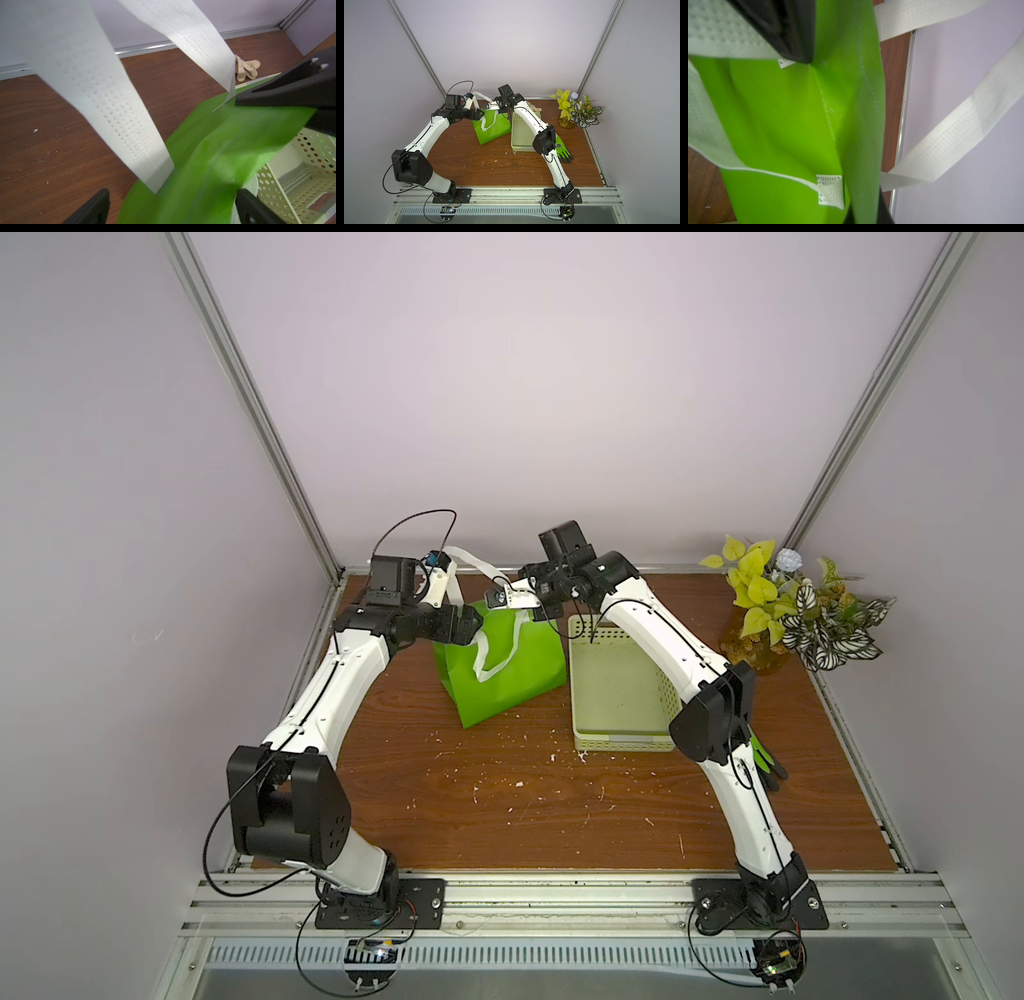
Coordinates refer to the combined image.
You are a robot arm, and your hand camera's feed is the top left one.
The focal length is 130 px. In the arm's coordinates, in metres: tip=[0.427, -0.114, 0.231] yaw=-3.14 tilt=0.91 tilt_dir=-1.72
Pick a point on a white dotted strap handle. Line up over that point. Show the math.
White dotted strap handle: pixel (105, 102)
Where the gripper would land: (152, 183)
Gap right in the picture ≈ -0.041 m
Gap up in the picture ≈ 0.037 m
Picture right, in the arm's axes = (cos(yaw), sin(yaw)) = (cos(-3.14), sin(-3.14)) = (-1.000, -0.002)
Picture up, in the arm's axes = (-sin(yaw), cos(yaw)) = (0.002, -1.000)
Move = gap right × picture right + gap up × picture up = -0.041 × (-1.000, -0.002) + 0.037 × (0.002, -1.000) = (0.041, -0.037) m
Target = tip + move = (0.427, -0.114) + (0.041, -0.037) = (0.468, -0.151) m
Distance to move = √(0.041² + (-0.037)²) = 0.055 m
Already lined up (within 0.02 m)? 0.055 ≥ 0.02, so no
